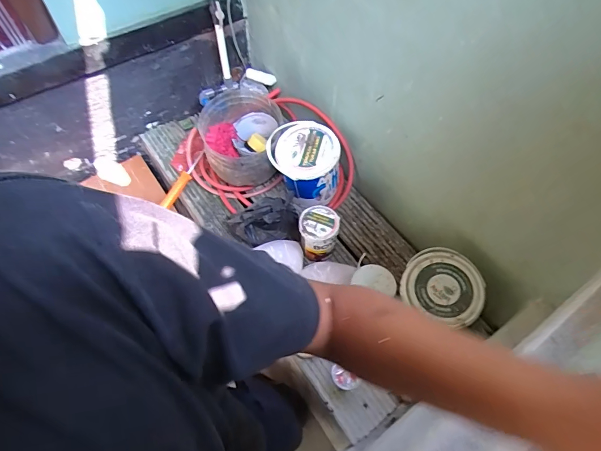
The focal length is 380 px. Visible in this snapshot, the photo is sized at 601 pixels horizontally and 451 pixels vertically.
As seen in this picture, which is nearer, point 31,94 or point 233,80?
point 31,94

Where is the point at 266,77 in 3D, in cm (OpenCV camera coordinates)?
(-12.4, -53.9, 140.0)

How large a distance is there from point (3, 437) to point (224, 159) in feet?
3.414

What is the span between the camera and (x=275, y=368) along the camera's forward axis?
144.5 centimetres

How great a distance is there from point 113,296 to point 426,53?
29.22 inches

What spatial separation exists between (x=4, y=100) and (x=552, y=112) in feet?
4.045

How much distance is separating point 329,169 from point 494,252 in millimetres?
478

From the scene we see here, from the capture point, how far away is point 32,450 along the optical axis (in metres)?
0.162

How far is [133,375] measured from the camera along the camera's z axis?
19.6cm

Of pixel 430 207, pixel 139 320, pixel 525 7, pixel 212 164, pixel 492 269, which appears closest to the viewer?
pixel 139 320

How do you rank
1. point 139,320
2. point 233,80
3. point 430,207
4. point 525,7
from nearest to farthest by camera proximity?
point 139,320
point 525,7
point 430,207
point 233,80

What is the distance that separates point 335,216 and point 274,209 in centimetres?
17.1

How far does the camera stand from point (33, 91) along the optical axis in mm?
1012

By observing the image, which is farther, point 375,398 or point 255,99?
point 255,99

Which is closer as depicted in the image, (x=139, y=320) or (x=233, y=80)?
(x=139, y=320)

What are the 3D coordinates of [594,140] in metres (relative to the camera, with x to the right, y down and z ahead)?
(0.460, -0.132, 0.601)

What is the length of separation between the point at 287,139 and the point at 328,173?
0.168 m

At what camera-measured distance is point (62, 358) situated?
0.553 ft

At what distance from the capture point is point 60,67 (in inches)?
40.37

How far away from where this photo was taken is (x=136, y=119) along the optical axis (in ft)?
4.353

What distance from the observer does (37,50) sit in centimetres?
98.1

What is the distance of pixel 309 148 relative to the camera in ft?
3.727

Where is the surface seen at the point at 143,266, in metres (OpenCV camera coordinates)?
(-0.078, 0.020, 0.192)
